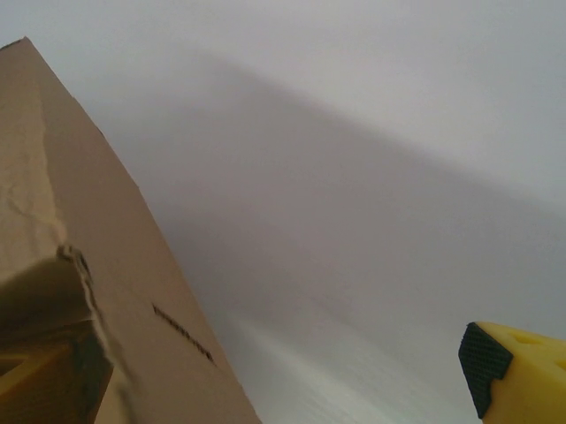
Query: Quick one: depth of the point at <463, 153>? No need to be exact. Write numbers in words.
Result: Twenty-one centimetres
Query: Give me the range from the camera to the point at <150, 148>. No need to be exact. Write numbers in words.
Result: Twenty-nine centimetres
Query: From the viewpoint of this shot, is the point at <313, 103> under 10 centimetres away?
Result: Nope
